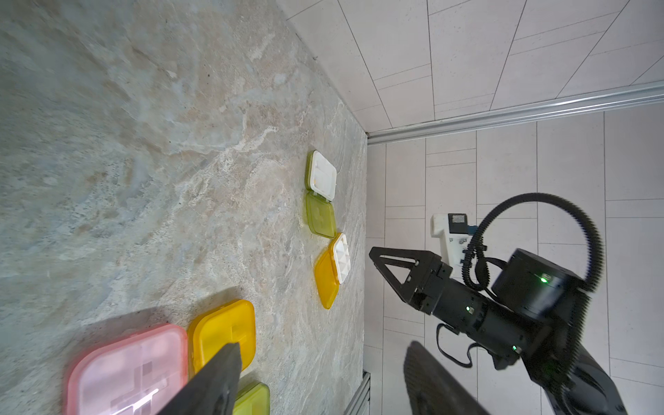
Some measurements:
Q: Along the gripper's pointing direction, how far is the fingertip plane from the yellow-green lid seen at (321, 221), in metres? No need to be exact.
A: ~0.32 metres
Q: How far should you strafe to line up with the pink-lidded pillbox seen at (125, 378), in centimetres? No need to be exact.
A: Left: 14 centimetres
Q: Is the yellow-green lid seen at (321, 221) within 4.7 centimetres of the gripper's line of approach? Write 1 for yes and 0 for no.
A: 0
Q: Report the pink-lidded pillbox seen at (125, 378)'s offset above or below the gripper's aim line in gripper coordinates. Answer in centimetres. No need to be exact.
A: Down: 8 centimetres
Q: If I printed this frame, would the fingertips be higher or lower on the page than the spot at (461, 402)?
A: Higher
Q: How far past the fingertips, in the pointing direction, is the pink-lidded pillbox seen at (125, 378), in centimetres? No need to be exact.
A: ~4 centimetres
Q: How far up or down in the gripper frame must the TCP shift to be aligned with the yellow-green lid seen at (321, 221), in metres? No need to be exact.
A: Down: 0.11 metres
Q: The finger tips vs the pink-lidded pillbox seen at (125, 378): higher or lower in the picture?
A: Higher
